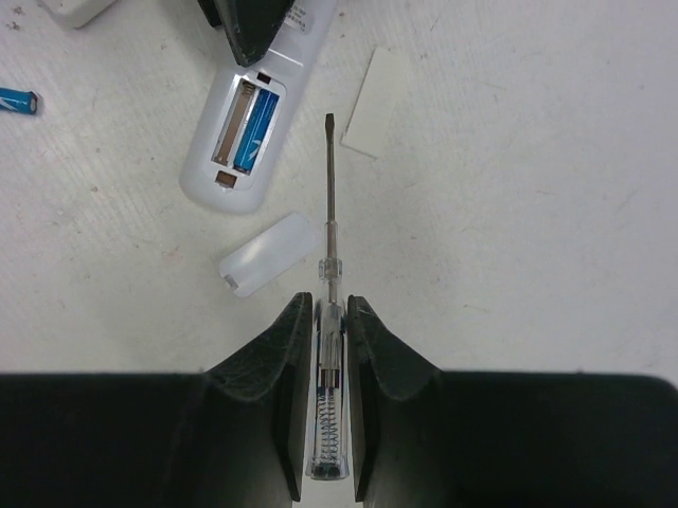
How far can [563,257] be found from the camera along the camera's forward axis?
1.069 feet

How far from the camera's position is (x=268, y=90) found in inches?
8.66

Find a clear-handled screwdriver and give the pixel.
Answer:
(329, 191)

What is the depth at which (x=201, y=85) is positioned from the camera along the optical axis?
0.742ft

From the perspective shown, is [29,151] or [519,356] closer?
[29,151]

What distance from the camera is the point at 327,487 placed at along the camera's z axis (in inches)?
12.18

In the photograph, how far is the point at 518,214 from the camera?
1.000ft

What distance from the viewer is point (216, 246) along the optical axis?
24.7 cm

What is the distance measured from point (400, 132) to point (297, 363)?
210 millimetres

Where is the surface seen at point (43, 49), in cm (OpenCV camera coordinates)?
(-14.4, -10.0, 20.2)

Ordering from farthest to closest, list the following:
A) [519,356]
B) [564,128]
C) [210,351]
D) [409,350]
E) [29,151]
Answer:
1. [519,356]
2. [564,128]
3. [210,351]
4. [29,151]
5. [409,350]

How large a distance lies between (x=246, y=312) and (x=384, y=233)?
0.10 m

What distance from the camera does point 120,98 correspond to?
216 mm

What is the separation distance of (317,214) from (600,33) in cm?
24.0

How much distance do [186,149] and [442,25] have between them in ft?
0.57

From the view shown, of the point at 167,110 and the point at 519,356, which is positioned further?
the point at 519,356

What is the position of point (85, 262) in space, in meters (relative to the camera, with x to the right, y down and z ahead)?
(-0.139, 0.006, 0.228)

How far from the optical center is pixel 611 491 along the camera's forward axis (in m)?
0.03

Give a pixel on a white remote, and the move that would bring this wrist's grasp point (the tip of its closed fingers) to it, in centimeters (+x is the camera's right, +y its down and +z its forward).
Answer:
(249, 127), offset (-4.4, -8.6, 7.4)
